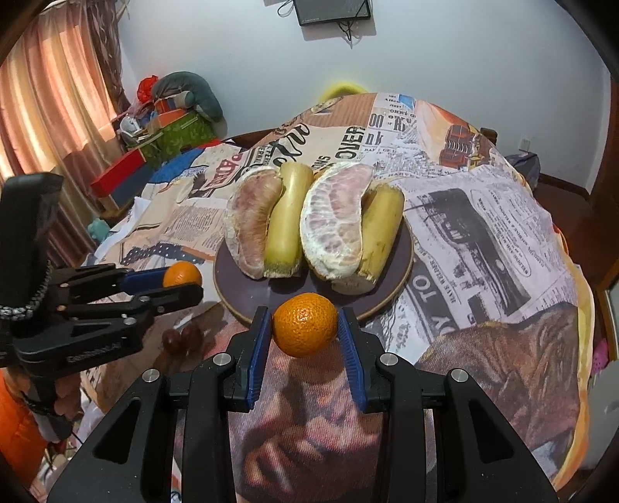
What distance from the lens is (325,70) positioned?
108.9cm

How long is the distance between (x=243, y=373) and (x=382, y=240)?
14.6 cm

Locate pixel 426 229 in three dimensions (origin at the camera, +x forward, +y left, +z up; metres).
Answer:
(0.223, -0.127, 0.028)

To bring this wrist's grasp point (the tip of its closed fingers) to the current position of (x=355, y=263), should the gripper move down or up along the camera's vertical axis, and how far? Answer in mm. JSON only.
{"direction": "up", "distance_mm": 32}

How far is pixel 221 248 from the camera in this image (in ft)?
0.810

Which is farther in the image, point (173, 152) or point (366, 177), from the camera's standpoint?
point (173, 152)

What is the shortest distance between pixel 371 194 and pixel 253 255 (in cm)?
12.3

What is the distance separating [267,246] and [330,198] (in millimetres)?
67

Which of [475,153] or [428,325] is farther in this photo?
[475,153]

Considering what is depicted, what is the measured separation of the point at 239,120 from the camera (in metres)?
1.479

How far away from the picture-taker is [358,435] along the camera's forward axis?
0.378 ft

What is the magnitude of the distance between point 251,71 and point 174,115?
57.7 cm

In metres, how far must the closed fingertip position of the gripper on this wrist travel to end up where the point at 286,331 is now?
0.016

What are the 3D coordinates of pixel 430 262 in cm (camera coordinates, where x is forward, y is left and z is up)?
(19.4, -11.5, -0.5)

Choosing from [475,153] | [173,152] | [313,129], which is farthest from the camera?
[173,152]

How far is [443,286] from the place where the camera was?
0.175 metres

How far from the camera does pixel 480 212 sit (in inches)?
8.92

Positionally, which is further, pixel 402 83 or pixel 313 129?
pixel 402 83

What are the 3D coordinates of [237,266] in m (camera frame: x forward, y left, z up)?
(0.235, 0.065, -0.010)

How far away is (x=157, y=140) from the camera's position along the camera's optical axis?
1.230 metres

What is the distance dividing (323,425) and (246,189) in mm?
197

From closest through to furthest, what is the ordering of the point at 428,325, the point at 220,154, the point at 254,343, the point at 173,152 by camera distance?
the point at 254,343
the point at 428,325
the point at 220,154
the point at 173,152

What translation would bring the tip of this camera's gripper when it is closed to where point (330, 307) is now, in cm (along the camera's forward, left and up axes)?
(-0.6, -1.4, 1.0)

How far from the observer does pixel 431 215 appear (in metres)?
0.233

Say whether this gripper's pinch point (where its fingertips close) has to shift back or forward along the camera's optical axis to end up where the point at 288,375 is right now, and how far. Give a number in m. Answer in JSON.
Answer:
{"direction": "forward", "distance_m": 0.024}

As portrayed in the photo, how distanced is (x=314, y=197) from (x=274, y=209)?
0.133 ft

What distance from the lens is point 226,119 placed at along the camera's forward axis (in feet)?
4.874
